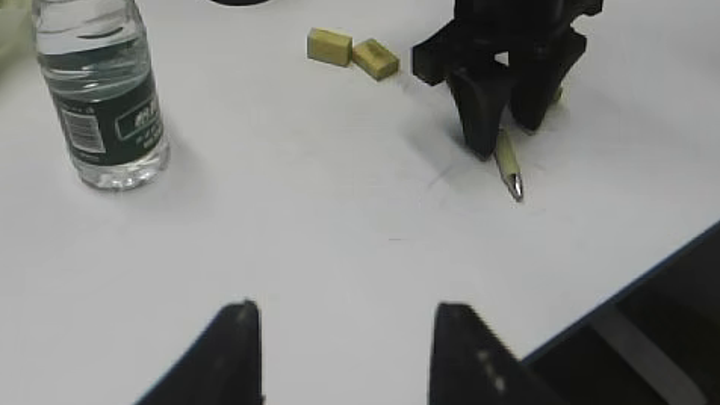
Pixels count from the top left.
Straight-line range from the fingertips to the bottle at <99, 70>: 31 cm.
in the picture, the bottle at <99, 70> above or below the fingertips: Above.
